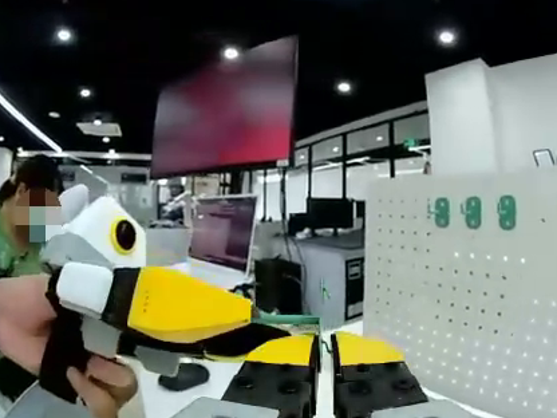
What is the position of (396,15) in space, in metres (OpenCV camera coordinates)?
(1.077, -1.908, 2.112)

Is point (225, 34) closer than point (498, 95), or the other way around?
point (498, 95)

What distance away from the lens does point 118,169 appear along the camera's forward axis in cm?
492.3

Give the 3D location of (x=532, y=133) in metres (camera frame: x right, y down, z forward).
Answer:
(2.282, -0.699, 1.740)

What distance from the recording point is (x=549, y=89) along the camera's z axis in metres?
1.503

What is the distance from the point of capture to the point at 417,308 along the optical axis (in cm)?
39.7

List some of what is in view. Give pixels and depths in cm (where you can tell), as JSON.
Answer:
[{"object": "green hook", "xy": [287, 320]}, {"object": "computer mouse", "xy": [189, 375], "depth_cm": 43.0}, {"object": "monitor", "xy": [220, 232], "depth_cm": 88.8}]

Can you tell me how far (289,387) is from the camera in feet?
0.225

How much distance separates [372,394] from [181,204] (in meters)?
4.830

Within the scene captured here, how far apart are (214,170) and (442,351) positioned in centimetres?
68.7

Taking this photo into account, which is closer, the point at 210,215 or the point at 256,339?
the point at 256,339

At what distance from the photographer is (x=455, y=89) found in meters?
2.225

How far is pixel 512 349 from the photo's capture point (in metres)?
0.242

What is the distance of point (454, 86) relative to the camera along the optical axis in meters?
2.235

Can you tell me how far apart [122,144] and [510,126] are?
20.740 feet

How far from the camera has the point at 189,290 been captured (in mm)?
104

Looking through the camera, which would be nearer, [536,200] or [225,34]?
[536,200]

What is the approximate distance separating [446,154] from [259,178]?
475.0cm
